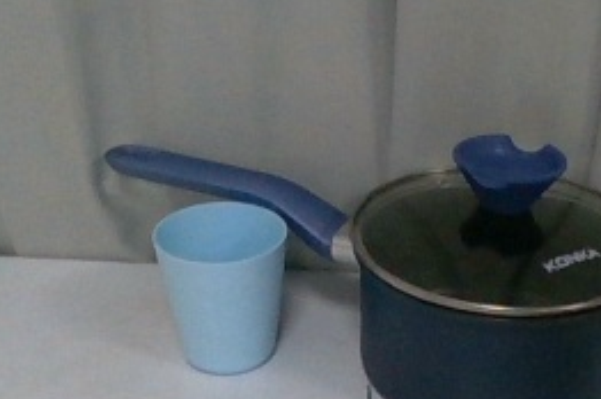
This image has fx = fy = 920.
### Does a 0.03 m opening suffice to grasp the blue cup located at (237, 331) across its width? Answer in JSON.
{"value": false}

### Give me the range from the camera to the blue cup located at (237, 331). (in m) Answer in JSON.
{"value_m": 0.531}

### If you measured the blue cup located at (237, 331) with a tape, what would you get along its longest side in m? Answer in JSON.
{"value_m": 0.102}

